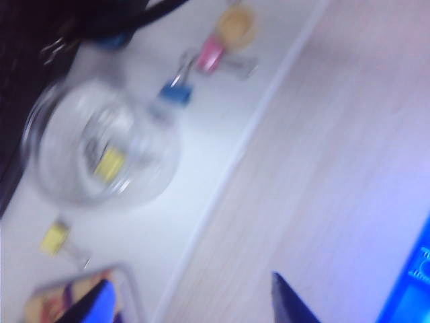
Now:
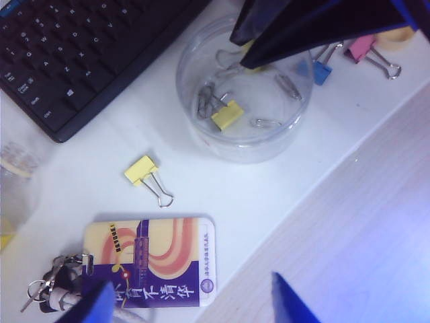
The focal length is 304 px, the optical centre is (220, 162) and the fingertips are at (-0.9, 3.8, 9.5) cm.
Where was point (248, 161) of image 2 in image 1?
[144, 199]
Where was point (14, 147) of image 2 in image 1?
out of view
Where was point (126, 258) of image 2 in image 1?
out of view
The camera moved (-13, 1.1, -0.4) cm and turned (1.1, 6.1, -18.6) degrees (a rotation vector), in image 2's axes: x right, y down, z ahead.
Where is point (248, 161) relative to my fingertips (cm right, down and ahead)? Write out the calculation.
Same point in image 1: (144, 199)
Lens distortion: small
Corrected for the turn = (144, 199) rotated by (-1.1, -6.1, 18.6) degrees = (100, 174)
Disparity in x = 100 - 248 = -148 px
Pixels from centre = 100 - 220 = -120 px
Depth = (focal length * move right - pixels from centre * move ahead) / disparity = (304 * (-13) - (-120) * (-0.4)) / (-148) = (-3952 - 48) / (-148) = -4000 / (-148) = 27.0 cm
Right of the camera = (x - centre x) * depth / focal length = (248 - 220) * 27.0 / 304 = 2.5 cm
Down from the camera = (y - centre y) * depth / focal length = (161 - 162) * 27.0 / 304 = -0.1 cm
From the fingertips = (right, down, depth) - fingertips = (2.5, -0.1, 27.0) - (-0.9, 3.8, 9.5) = (3.4, -3.9, 17.5) cm
Would the fingertips close on that exact spot? no
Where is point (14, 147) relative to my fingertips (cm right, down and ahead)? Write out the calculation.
Same point in image 1: out of view, so can't triangulate
Estimated depth ≈ 26.3 cm
Right of the camera = (x - centre x) * depth / focal length = (14 - 220) * 26.3 / 304 = -17.8 cm
Down from the camera = (y - centre y) * depth / focal length = (147 - 162) * 26.3 / 304 = -1.3 cm
From the fingertips = (right, down, depth) - fingertips = (-17.8, -1.3, 26.3) - (-0.9, 3.8, 9.5) = (-16.9, -5.1, 16.8) cm
Would the fingertips close on that exact spot? no
